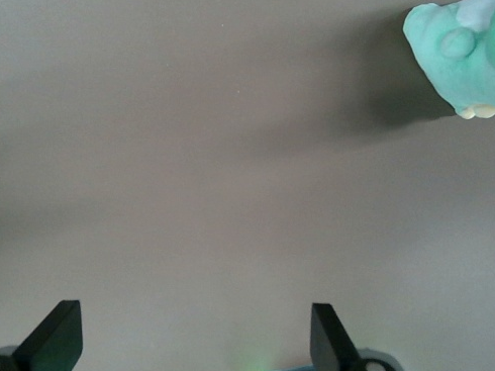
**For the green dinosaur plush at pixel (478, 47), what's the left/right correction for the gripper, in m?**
I'd say 0.22 meters to the right.

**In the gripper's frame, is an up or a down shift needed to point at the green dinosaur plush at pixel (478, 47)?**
It's up.

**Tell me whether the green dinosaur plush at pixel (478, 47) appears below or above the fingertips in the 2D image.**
The green dinosaur plush at pixel (478, 47) appears above the fingertips in the 2D image.

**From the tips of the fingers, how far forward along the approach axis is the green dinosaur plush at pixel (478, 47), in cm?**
17 centimeters more.

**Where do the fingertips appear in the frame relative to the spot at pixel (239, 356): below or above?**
The fingertips appear above the spot at pixel (239, 356) in the frame.

